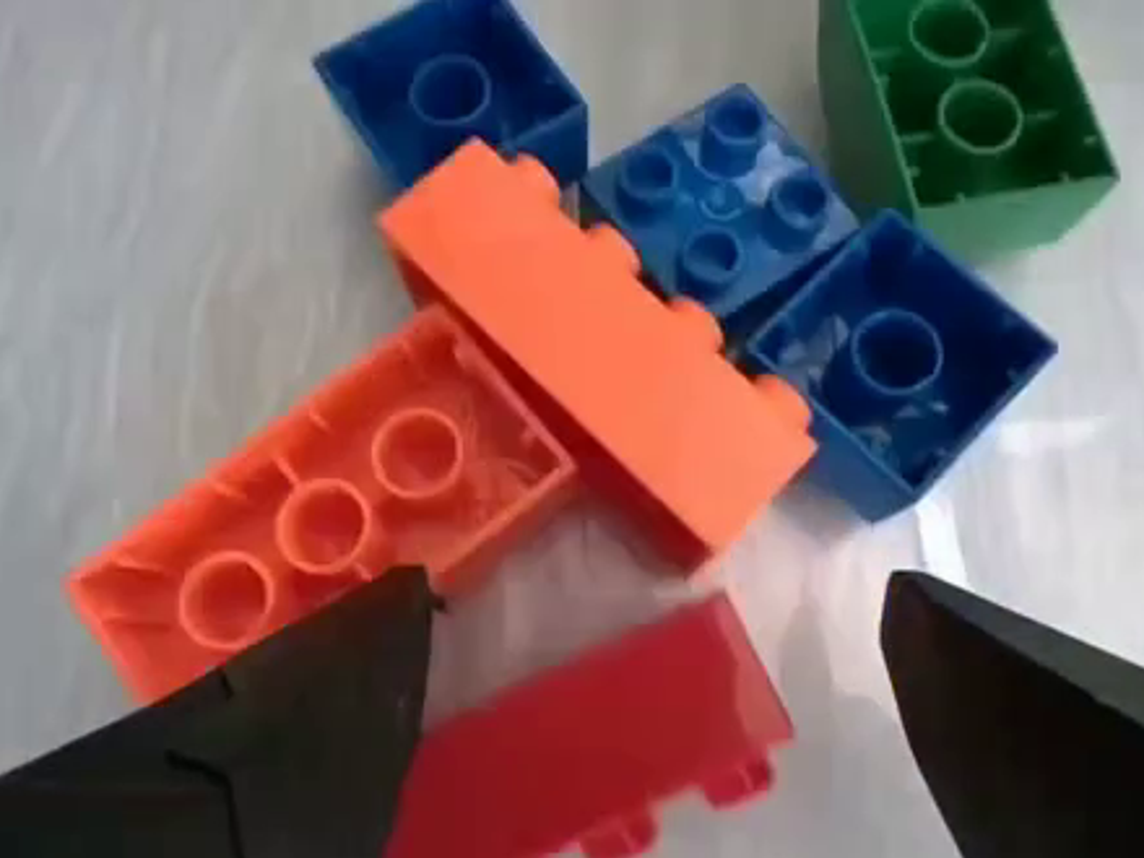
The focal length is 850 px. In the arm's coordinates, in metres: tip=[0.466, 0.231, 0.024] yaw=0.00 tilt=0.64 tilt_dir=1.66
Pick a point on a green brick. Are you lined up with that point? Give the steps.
Green brick: at (965, 118)
Where the gripper would land, going straight down: (657, 621)
Offset right in the picture ≈ 0.049 m
Offset up in the picture ≈ 0.075 m
Picture right, in the arm's axes = (cos(yaw), sin(yaw)) = (cos(0.00), sin(0.00)) = (1.000, 0.000)
Picture up, in the arm's axes = (-sin(yaw), cos(yaw)) = (0.000, 1.000)
Move = offset right × picture right + offset up × picture up = 0.049 × (1.000, 0.000) + 0.075 × (0.000, 1.000) = (0.049, 0.075) m
New position = tip + move = (0.466, 0.231) + (0.049, 0.075) = (0.515, 0.306) m
Distance to move = √(0.049² + 0.075²) = 0.090 m
Lined up (within 0.02 m)? 0.090 ≥ 0.02, so no
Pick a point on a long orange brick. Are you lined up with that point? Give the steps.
Long orange brick: at (594, 352)
Where the gripper would land, going straight down: (657, 621)
Offset right in the picture ≈ -0.008 m
Offset up in the picture ≈ 0.032 m
Picture right, in the arm's axes = (cos(yaw), sin(yaw)) = (cos(0.00), sin(0.00)) = (1.000, 0.000)
Picture up, in the arm's axes = (-sin(yaw), cos(yaw)) = (0.000, 1.000)
Move = offset right × picture right + offset up × picture up = -0.008 × (1.000, 0.000) + 0.032 × (0.000, 1.000) = (-0.008, 0.032) m
New position = tip + move = (0.466, 0.231) + (-0.008, 0.032) = (0.458, 0.263) m
Distance to move = √((-0.008)² + 0.032²) = 0.033 m
Lined up (within 0.02 m)? 0.033 ≥ 0.02, so no
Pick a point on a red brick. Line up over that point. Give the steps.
Red brick: at (581, 755)
Where the gripper would land, going straight down: (657, 621)
Offset right in the picture ≈ -0.010 m
Offset up in the picture ≈ -0.018 m
Picture right, in the arm's axes = (cos(yaw), sin(yaw)) = (cos(0.00), sin(0.00)) = (1.000, 0.000)
Picture up, in the arm's axes = (-sin(yaw), cos(yaw)) = (0.000, 1.000)
Move = offset right × picture right + offset up × picture up = -0.010 × (1.000, 0.000) + (-0.018) × (0.000, 1.000) = (-0.010, -0.018) m
New position = tip + move = (0.466, 0.231) + (-0.010, -0.018) = (0.456, 0.213) m
Distance to move = √((-0.010)² + (-0.018)²) = 0.021 m
Lined up to begin with (within 0.02 m)? 0.021 ≥ 0.02, so no
